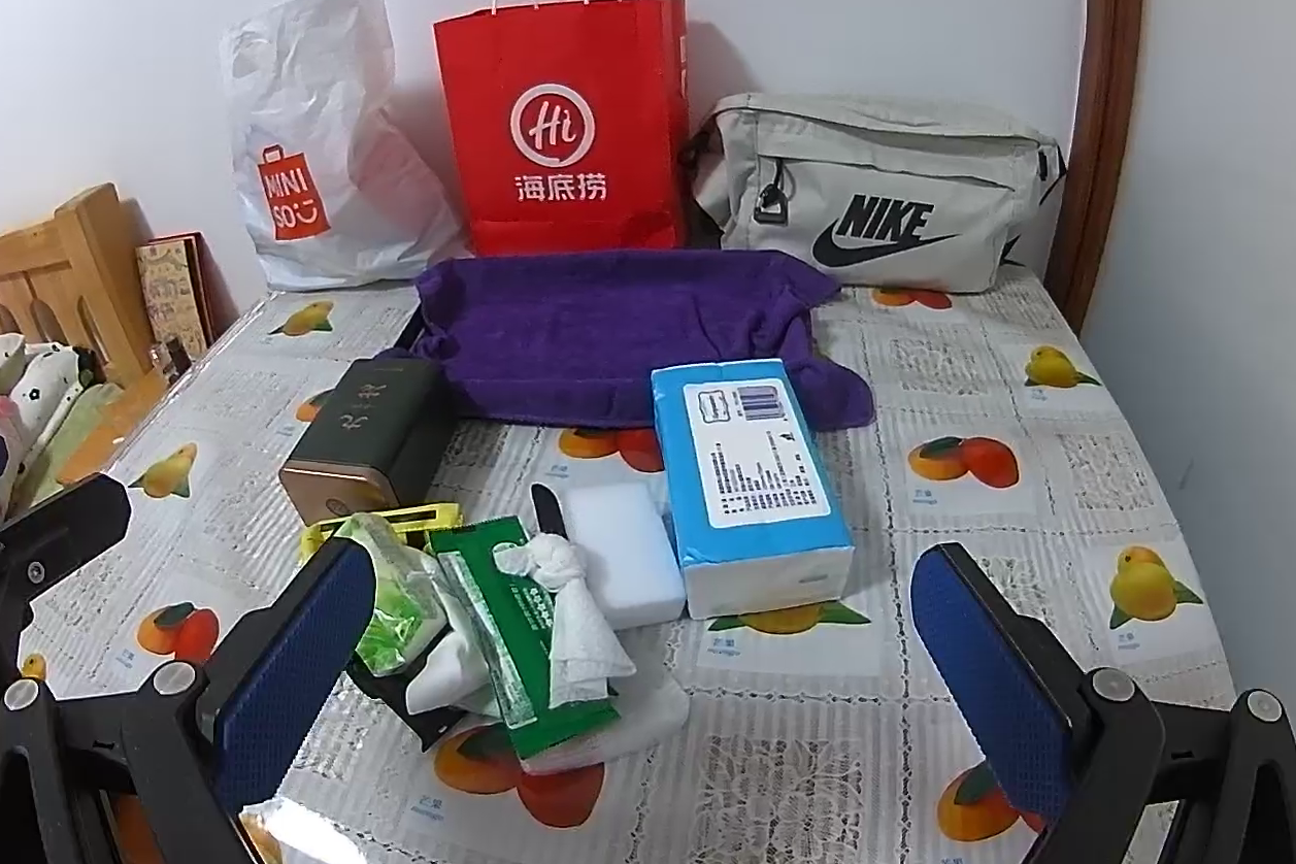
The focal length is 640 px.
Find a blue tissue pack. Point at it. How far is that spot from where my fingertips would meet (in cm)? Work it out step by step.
Where the fingertips would meet: pixel (649, 537), depth: about 12.9 cm
Blue tissue pack: pixel (760, 528), depth: about 30.7 cm
Forward = object depth - fingertip depth = 30.7 - 12.9 = 17.8 cm
Right of the fingertips: about 5.7 cm
Down from the fingertips: about 4.7 cm
Straight-line distance = sqrt(forward^2 + right^2 + down^2) = sqrt(17.8^2 + 5.7^2 + 4.7^2) = 19.3 cm
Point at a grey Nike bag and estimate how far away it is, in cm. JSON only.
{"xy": [868, 189], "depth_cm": 55.3}
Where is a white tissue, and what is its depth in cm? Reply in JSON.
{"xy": [588, 654], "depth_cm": 27.1}
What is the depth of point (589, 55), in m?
0.54
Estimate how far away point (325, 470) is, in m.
0.35
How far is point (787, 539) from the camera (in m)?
0.30
